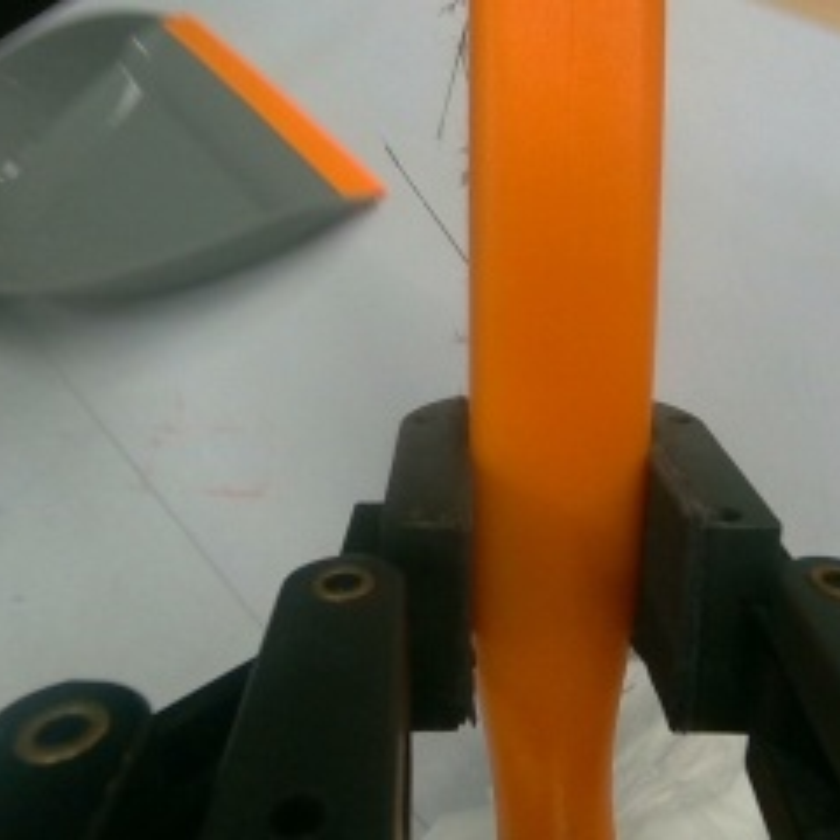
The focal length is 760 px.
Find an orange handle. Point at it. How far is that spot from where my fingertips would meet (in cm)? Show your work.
Where the fingertips would meet: pixel (537, 477), depth ≈ 11.2 cm
Orange handle: pixel (568, 54), depth ≈ 8.1 cm
Ahead = object depth − fingertip depth = 8.1 − 11.2 = -3.1 cm
Right of the fingertips ≈ 0.1 cm
Down from the fingertips ≈ -4.8 cm
Straight-line distance = √(ahead² + right² + down²) = √((-3.1)² + 0.1² + (-4.8)²) = 5.7 cm
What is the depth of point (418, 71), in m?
0.317
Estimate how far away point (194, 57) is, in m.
0.345
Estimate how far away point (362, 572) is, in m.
0.073
